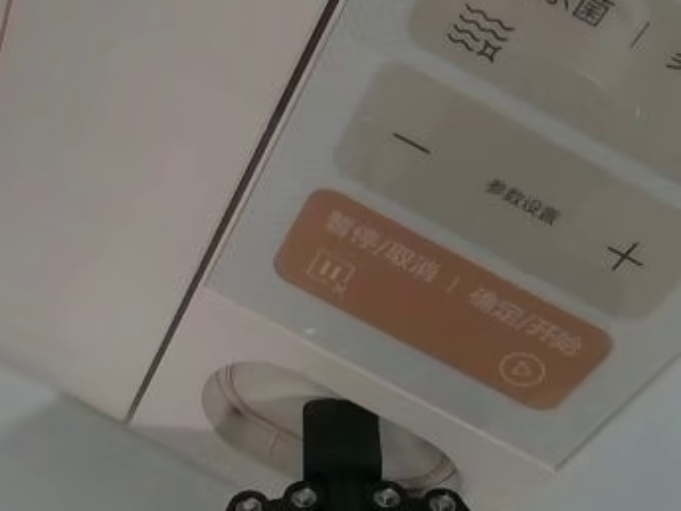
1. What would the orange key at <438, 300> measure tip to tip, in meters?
0.059 meters
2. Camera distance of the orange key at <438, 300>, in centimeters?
13.9 centimeters
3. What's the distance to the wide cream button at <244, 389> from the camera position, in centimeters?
16.4 centimeters
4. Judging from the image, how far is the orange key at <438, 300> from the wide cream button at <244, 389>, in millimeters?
50 millimeters
